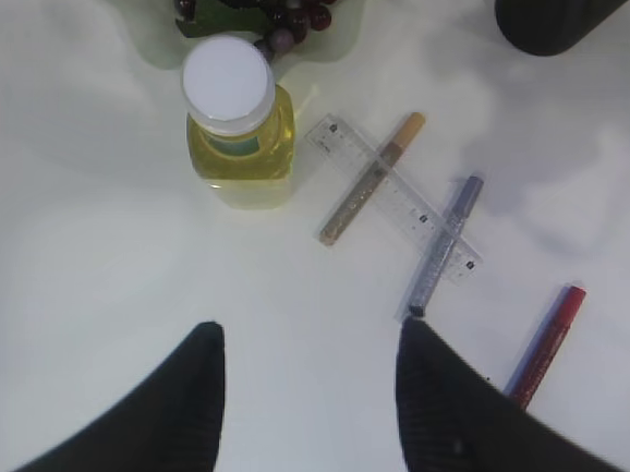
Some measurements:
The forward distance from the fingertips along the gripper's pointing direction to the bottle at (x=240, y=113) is 13 cm.
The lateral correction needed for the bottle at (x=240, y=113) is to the left.
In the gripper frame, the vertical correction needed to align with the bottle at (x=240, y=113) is 3 cm up.
